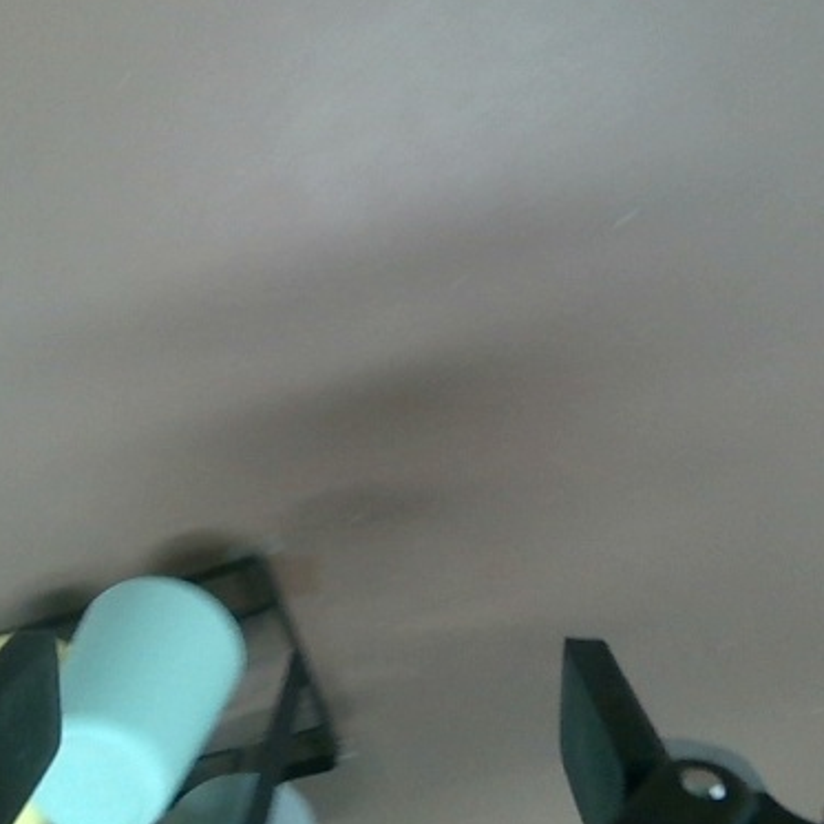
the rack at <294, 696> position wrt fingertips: left 0.027 m, down 0.148 m, forward 0.252 m
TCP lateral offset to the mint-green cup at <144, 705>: left 0.075 m
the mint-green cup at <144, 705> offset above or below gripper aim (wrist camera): down 0.095 m
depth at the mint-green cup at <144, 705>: 0.324 m
